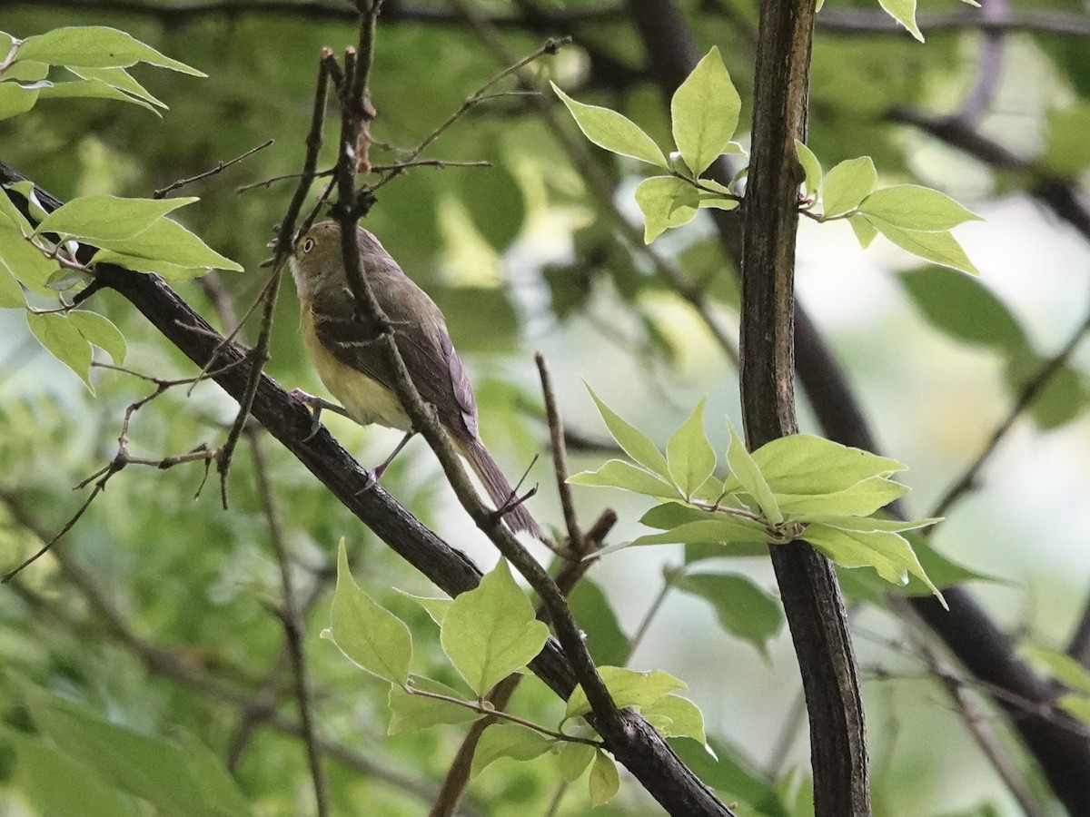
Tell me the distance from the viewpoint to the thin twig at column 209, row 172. roughly 600 mm
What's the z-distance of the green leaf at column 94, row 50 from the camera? roughly 582 mm
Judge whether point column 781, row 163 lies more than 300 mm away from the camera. yes
